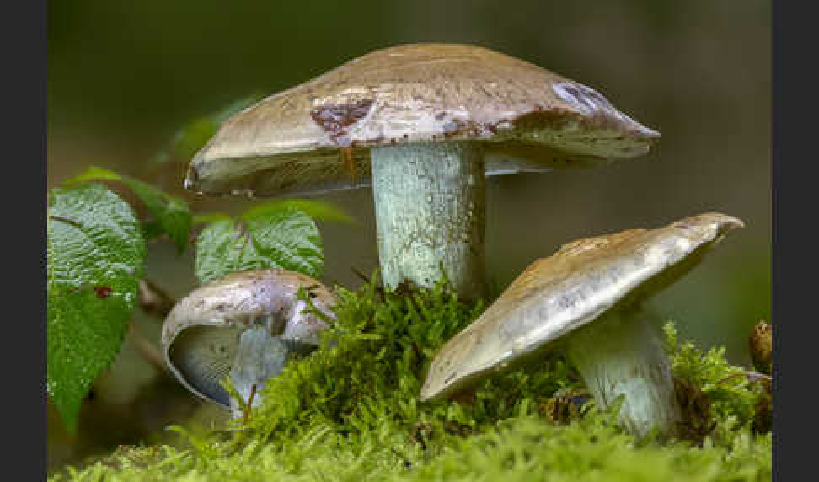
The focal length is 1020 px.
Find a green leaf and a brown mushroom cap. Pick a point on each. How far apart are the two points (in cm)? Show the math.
Green leaf: at (88, 289), depth ≈ 23.6 cm
Brown mushroom cap: at (412, 115), depth ≈ 18.8 cm
Offset across the image ≈ 8.2 cm
Depth offset = 23.6 - 18.8 = 4.8 cm
Distance = √(offset across the image² + depth offset²) = √(8.2² + 4.8²) = 9.5 cm
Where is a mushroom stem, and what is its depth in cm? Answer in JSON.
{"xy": [430, 214], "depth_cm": 22.5}
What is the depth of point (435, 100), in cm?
18.9
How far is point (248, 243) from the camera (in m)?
0.260
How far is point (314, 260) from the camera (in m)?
0.254
